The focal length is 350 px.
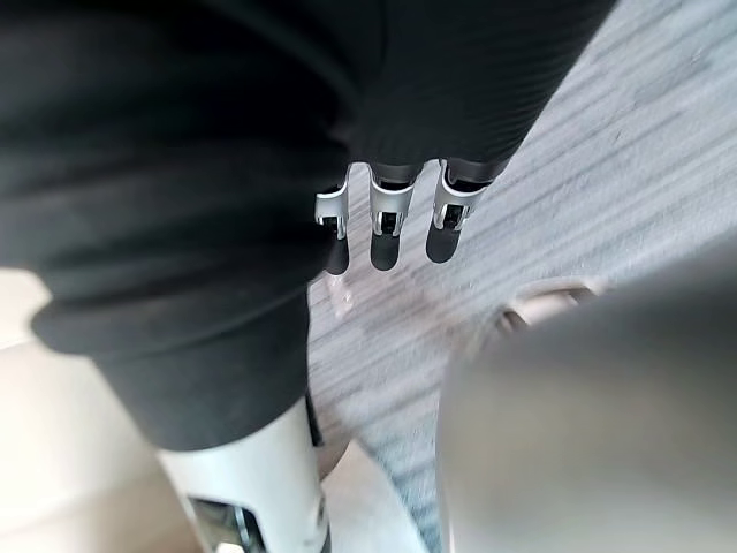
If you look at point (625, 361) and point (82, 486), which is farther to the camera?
point (82, 486)

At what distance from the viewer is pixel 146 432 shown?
6.4 cm

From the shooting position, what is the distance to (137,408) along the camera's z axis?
6.0 centimetres

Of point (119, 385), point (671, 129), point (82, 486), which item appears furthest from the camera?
point (671, 129)

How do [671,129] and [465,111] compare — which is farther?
[671,129]

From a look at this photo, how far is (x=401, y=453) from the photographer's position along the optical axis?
0.550 metres

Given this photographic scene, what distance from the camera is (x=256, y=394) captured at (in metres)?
0.062

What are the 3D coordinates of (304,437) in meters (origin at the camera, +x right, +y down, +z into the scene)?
(-0.012, 0.032, 0.077)

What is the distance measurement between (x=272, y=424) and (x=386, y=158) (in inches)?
2.63

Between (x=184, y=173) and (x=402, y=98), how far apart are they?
1.57 inches

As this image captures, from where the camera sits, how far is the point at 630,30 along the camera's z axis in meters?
0.567

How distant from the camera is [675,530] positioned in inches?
3.08

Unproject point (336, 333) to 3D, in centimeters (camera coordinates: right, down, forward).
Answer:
(-4.2, 7.9, 64.1)

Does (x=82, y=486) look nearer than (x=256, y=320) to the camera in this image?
No

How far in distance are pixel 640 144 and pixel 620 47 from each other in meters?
0.186

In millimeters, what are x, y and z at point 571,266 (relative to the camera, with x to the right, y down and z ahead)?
(317, -36, 521)

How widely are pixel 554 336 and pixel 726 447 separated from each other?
0.044 metres

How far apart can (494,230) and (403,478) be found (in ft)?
1.385

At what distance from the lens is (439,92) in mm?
62

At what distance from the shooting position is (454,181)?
0.421 ft

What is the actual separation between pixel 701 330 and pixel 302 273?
0.078m

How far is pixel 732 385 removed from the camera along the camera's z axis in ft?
0.266

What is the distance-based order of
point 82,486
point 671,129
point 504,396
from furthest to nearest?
point 671,129 → point 82,486 → point 504,396
